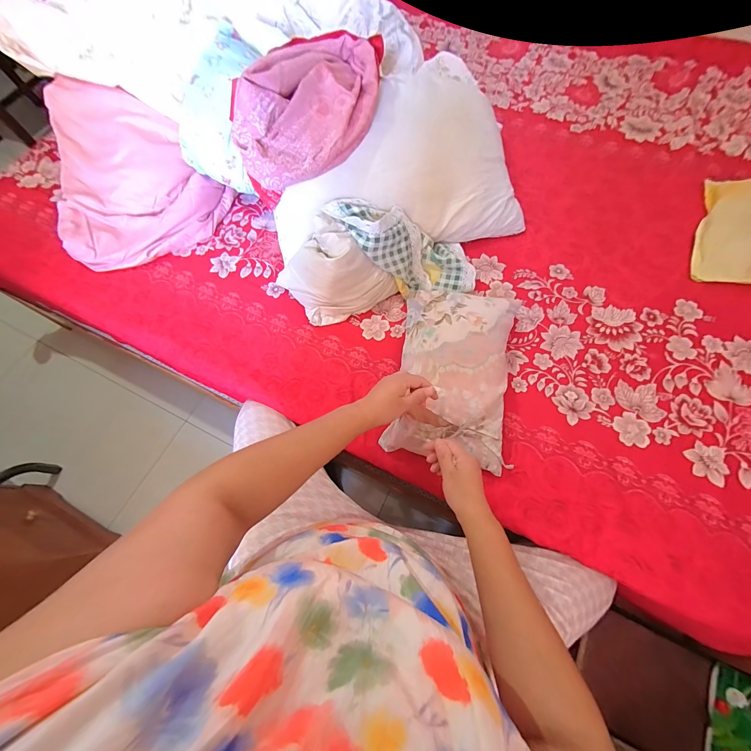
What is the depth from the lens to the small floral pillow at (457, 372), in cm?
64.8
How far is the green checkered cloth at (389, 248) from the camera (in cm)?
76.1
